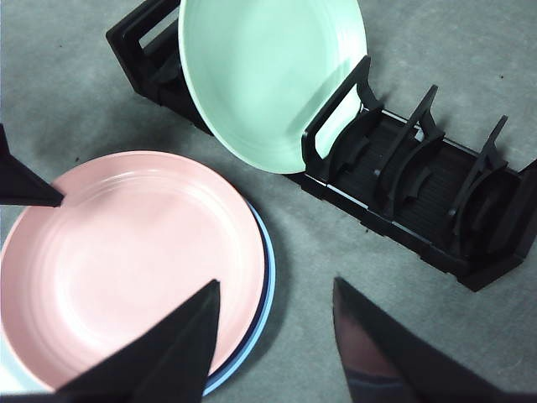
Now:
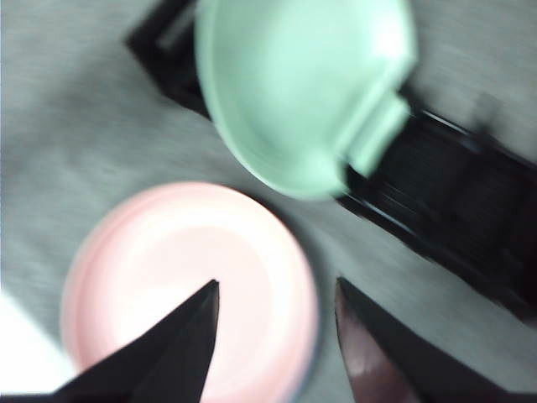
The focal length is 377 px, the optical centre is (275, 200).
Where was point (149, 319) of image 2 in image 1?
[109, 299]
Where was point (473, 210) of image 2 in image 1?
[426, 194]
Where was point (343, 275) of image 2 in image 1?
[307, 255]
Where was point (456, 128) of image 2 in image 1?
[408, 122]
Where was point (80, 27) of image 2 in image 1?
[62, 34]
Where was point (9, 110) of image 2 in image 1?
out of view
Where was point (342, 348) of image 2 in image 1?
on the gripper
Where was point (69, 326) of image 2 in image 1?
[23, 303]
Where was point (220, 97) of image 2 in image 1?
[192, 67]
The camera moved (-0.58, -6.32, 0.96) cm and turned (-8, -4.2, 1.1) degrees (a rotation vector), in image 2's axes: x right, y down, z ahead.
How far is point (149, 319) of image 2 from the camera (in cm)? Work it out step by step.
In image 1: (109, 299)
Lens distortion: small
Without the rotation = (109, 299) rotated by (8, 4.2, -1.1) degrees = (146, 245)
Disparity in y = 245 - 319 = -74 px
Pixels from centre = 245 - 200 = 45 px
Depth = (focal length · move down - pixels from centre · move ahead) / disparity = (377 · (-6.32) - 45 · 0.96) / (-74) = (-2382.64 - 43.2) / (-74) = -2425.84 / (-74) = 32.8 cm
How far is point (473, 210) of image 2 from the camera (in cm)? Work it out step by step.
In image 1: (426, 194)
Lens distortion: small
Without the rotation = (426, 194) rotated by (8, 4.2, -1.1) degrees = (461, 136)
Disparity in y = 136 - 210 = -74 px
Pixels from centre = 136 - 200 = -64 px
Depth = (focal length · move down - pixels from centre · move ahead) / disparity = (377 · (-6.32) - (-64) · 0.96) / (-74) = (-2382.64 - (-61.44)) / (-74) = -2321.2 / (-74) = 31.4 cm
